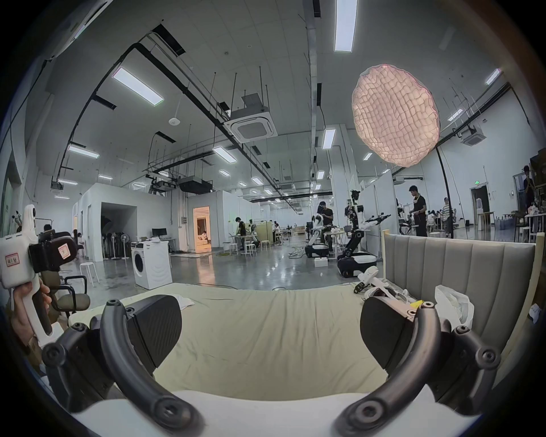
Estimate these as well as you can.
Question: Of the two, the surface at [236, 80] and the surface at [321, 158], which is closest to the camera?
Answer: the surface at [236, 80]

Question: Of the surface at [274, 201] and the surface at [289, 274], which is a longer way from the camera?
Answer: the surface at [274, 201]

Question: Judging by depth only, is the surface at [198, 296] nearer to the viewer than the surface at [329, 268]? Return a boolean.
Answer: true

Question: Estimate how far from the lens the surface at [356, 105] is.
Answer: 1.07 meters

